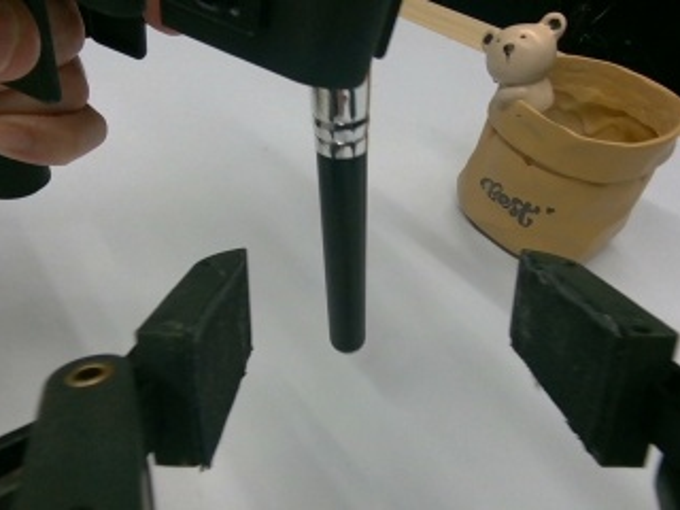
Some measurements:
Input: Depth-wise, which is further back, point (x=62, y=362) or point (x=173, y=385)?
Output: Point (x=62, y=362).
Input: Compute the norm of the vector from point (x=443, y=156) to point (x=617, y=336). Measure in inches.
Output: 9in.
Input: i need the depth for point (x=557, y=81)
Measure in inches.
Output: 9in.
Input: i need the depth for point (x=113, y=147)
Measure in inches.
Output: 12in.
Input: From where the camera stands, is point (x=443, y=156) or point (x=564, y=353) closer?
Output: Point (x=564, y=353).
